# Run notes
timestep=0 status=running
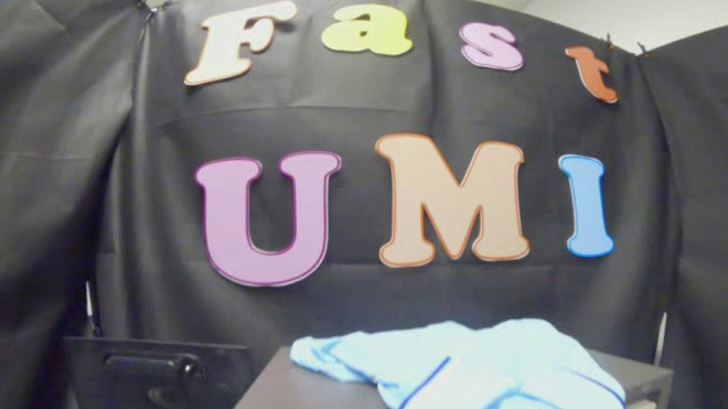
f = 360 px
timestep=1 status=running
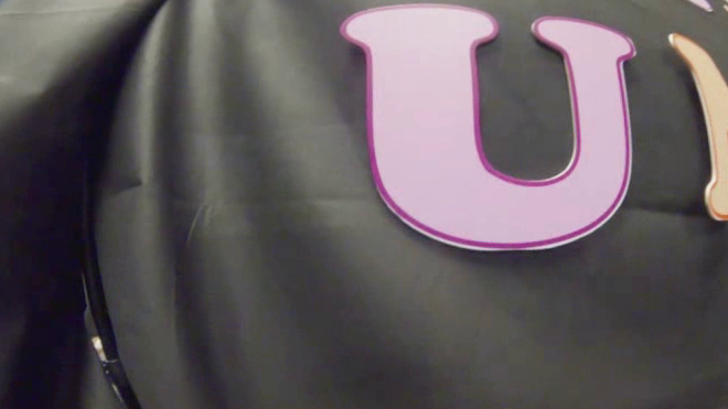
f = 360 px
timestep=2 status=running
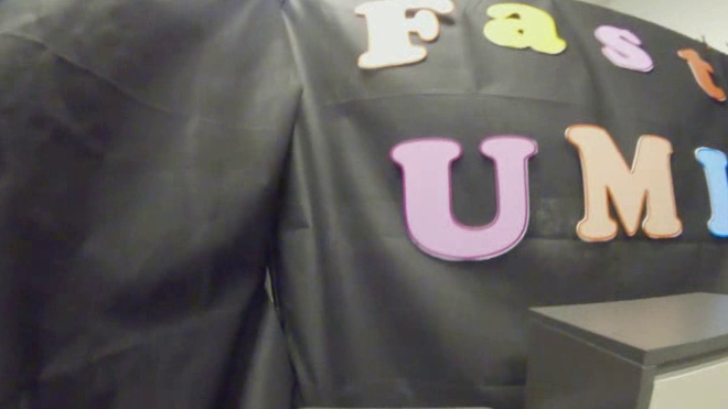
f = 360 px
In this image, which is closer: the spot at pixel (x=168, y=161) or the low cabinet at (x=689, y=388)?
low cabinet at (x=689, y=388)
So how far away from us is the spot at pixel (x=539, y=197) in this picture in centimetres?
69.5
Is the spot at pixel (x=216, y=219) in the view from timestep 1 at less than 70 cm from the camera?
yes
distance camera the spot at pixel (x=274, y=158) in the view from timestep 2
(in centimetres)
69.0
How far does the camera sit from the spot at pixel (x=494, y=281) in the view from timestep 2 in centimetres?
69.7
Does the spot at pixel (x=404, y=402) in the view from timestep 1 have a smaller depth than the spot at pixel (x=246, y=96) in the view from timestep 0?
yes
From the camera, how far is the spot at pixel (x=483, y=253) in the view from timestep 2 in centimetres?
70.5
